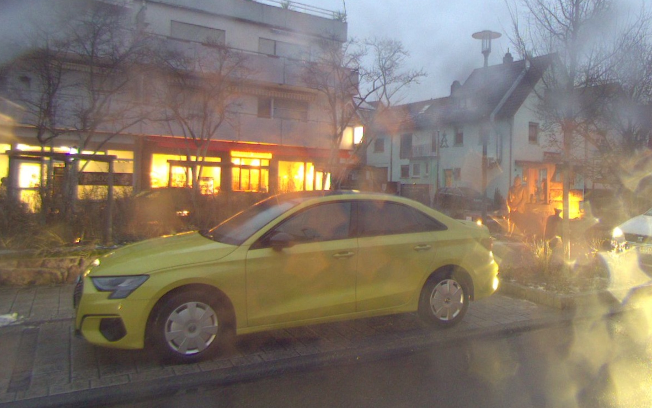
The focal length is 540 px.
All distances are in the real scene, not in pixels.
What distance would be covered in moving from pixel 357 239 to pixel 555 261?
4.99 metres

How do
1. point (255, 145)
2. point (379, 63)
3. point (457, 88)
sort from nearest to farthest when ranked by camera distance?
point (379, 63) < point (255, 145) < point (457, 88)

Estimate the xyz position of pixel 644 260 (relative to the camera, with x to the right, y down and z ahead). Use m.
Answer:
(5.43, 0.94, 8.70)

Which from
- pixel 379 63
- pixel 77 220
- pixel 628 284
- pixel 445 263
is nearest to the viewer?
pixel 445 263

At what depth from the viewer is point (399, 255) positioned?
18.3 ft

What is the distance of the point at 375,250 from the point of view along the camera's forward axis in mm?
5512

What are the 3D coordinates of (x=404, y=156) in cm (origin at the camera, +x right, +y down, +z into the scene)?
(680, -395, 4634)

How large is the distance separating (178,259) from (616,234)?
305 inches

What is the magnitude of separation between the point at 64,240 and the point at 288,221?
4.94 metres

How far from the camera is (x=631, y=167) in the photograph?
17.6 metres

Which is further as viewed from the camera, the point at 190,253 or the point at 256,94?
the point at 256,94

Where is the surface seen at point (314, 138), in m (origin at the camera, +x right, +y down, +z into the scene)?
(-0.53, -3.15, 27.23)

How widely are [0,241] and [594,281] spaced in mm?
8583

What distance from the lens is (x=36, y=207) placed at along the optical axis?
366 inches

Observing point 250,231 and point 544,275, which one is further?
point 544,275

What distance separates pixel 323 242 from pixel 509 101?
33.1 m

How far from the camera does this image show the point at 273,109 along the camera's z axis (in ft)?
91.3

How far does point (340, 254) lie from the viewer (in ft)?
17.5

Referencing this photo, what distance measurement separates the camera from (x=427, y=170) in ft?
136

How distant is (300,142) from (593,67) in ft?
66.6

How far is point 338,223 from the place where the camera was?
5.64m

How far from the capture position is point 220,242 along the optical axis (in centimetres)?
513

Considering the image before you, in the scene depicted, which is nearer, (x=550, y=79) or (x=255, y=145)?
(x=550, y=79)
